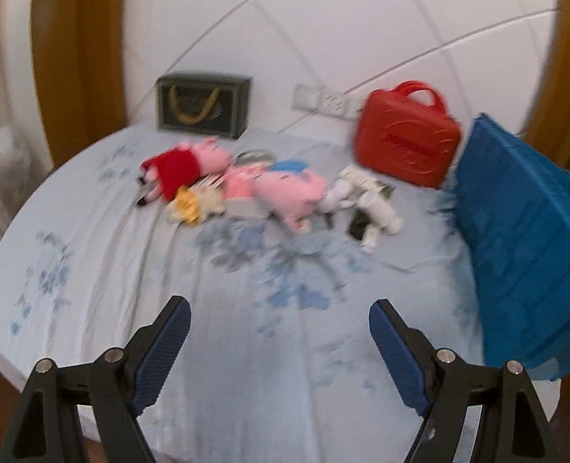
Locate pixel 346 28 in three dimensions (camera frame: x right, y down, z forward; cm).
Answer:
(18.6, -60.0, 62.6)

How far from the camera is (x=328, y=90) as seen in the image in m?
0.769

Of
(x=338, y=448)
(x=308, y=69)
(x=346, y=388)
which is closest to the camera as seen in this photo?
(x=338, y=448)

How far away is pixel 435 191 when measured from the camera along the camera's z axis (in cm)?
75.6

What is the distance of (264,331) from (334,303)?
0.130 m

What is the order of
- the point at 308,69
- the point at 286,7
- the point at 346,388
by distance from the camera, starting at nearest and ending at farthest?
the point at 346,388 → the point at 286,7 → the point at 308,69

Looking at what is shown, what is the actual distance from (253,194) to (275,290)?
184 mm

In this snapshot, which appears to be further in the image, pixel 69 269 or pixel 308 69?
pixel 308 69

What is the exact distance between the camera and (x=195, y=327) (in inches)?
14.20

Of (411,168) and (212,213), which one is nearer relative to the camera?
(212,213)

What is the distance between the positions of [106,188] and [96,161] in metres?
0.156

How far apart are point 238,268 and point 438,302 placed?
1.312 feet

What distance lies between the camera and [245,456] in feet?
0.805

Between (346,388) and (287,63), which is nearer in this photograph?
(346,388)

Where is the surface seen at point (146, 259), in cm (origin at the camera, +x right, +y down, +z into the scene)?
(-23.7, 4.8, 42.3)

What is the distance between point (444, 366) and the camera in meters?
0.067

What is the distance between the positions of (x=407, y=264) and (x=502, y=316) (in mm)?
237

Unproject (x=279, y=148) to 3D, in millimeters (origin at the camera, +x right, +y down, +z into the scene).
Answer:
(-16, -254, 806)

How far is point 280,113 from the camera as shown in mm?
833

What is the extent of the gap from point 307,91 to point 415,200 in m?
0.470

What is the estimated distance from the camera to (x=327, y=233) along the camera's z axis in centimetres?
54.8

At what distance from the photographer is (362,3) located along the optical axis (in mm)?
563

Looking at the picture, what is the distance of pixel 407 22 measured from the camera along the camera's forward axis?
1.909 feet
